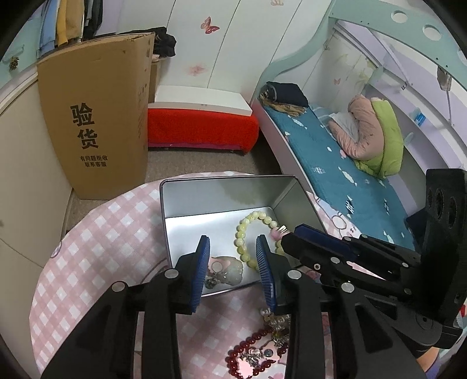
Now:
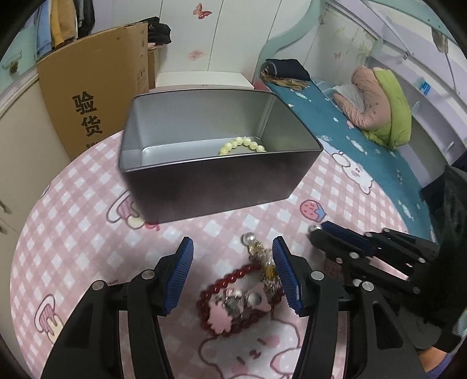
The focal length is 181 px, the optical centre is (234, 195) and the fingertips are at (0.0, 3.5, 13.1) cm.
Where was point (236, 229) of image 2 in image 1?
[254, 302]
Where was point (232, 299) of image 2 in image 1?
[253, 356]
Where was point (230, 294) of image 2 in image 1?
[252, 352]
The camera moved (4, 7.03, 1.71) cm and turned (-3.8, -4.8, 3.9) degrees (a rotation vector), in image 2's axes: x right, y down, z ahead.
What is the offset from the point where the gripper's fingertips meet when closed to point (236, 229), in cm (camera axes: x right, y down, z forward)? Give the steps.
Same point in image 1: (254, 302)
Lens distortion: too large to triangulate
Estimated depth ≈ 15.1 cm
Right of the camera = (x - centre x) · depth / focal length = (236 - 234) · 15.1 / 181 = 0.2 cm
Down from the camera = (y - centre y) · depth / focal length = (229 - 195) · 15.1 / 181 = 2.8 cm
From the fingertips = (right, down, depth) - fingertips = (0.2, 2.8, 15.1) - (0.0, 3.5, 13.1) = (0.2, -0.7, 2.0) cm
If I closed now, would that point be between the fingertips? no
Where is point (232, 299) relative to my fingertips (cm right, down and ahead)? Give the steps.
Same point in image 1: (253, 356)
Lens distortion: too large to triangulate
Estimated depth ≈ 11.1 cm
Right of the camera ≈ -0.1 cm
Down from the camera ≈ 7.2 cm
From the fingertips = (right, down, depth) - fingertips = (-0.1, 7.2, 11.1) - (0.0, 3.5, 13.1) = (-0.1, 3.7, -2.0) cm
If I closed now, would that point be between the fingertips? no
